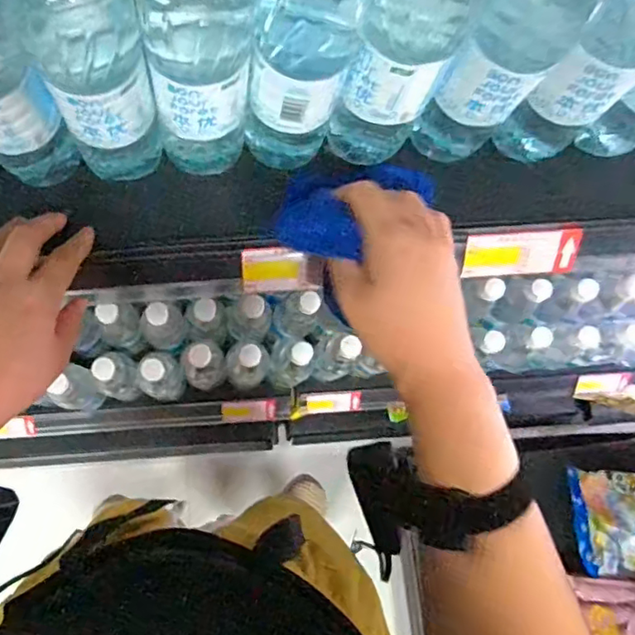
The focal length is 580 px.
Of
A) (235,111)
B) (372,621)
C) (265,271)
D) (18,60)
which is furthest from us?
(372,621)

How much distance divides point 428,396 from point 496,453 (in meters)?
0.050

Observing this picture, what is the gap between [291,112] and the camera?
1.243ft

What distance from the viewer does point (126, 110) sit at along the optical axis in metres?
0.348

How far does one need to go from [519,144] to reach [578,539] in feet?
2.425

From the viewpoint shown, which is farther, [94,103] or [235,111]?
[235,111]

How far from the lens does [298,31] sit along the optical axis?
342mm

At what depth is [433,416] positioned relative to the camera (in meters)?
0.359

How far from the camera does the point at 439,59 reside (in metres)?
0.354

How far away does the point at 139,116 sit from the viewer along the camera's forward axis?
0.367 metres

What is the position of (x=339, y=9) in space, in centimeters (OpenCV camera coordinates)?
(1.0, -17.5, 33.7)

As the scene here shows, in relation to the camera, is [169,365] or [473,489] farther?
[169,365]

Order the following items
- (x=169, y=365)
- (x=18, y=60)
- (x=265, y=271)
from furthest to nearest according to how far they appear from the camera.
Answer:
1. (x=169, y=365)
2. (x=265, y=271)
3. (x=18, y=60)

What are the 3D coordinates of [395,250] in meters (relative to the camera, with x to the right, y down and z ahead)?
(0.046, -0.042, 0.375)

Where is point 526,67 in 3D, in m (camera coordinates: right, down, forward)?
(0.123, -0.150, 0.374)

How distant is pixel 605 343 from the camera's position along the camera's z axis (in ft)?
3.082

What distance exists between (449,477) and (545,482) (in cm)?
77.1

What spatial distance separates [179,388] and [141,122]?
1.901 feet

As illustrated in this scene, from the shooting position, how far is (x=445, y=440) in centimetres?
35.7

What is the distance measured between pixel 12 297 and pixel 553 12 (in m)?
0.354

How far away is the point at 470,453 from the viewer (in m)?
0.356

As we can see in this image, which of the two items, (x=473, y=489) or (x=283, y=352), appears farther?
(x=283, y=352)

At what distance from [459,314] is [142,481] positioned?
4.101 feet
